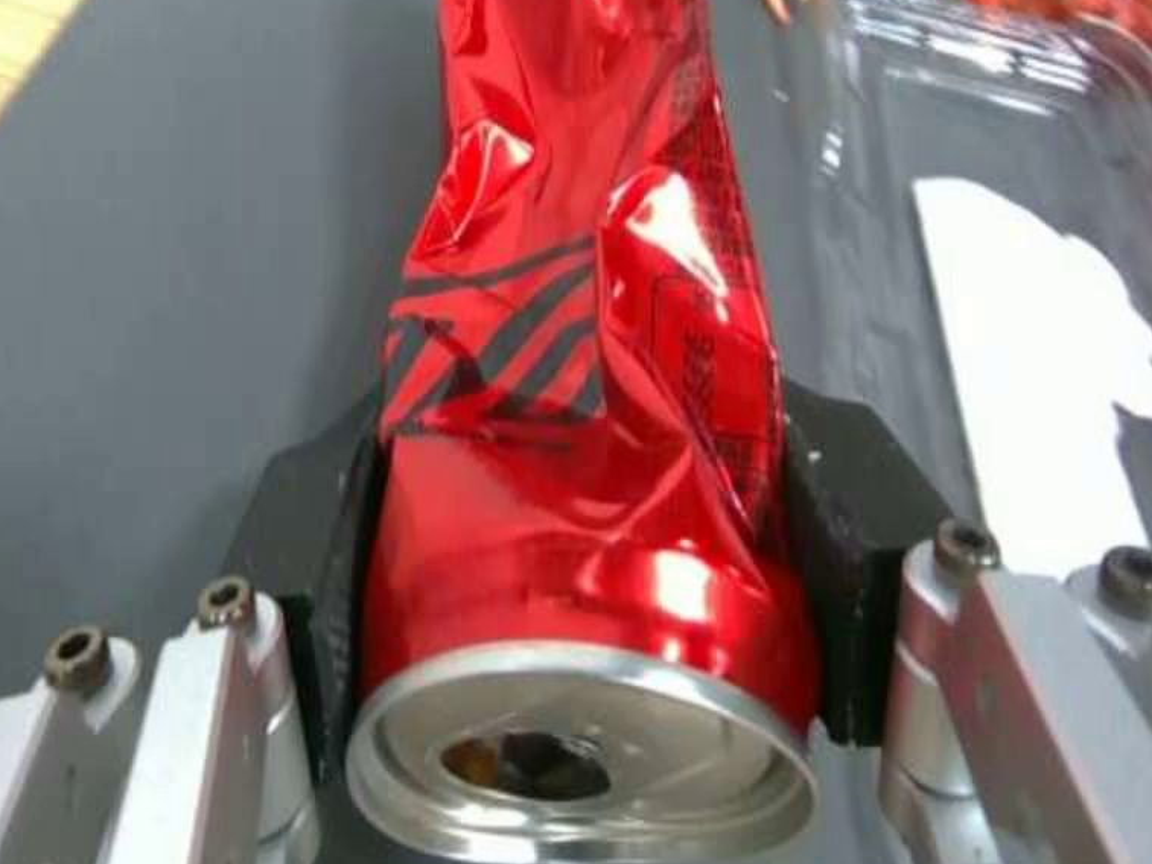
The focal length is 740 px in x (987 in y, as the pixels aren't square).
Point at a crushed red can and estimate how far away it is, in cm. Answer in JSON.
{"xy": [591, 648], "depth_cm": 7.9}
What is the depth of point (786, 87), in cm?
22.1
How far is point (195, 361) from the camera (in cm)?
14.8
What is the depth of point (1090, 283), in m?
0.206
